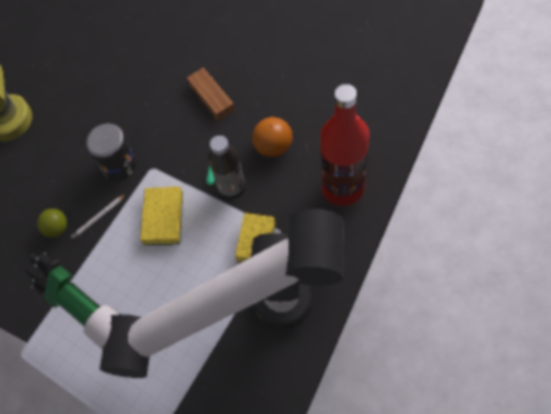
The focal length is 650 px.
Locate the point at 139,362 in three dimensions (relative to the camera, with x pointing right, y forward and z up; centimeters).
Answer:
(-20.8, 99.3, -24.1)

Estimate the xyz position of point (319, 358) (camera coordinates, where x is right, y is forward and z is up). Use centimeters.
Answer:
(7.0, 112.5, -25.2)

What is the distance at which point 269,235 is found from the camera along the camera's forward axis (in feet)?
3.291

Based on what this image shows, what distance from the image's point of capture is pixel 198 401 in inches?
43.47

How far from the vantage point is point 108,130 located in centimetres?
122.6

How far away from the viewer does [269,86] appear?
4.507 feet

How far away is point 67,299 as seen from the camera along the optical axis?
103.8cm

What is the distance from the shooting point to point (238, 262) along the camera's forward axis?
1202 mm

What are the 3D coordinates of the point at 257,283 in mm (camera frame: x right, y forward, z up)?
(-26, 934, -107)

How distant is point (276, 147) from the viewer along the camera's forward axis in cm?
124.9

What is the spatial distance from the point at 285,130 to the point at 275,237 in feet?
1.033

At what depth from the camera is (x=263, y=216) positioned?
1.207 m

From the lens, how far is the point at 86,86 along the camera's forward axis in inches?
55.77

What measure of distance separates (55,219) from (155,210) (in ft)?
0.646

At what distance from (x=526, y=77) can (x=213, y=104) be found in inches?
55.45
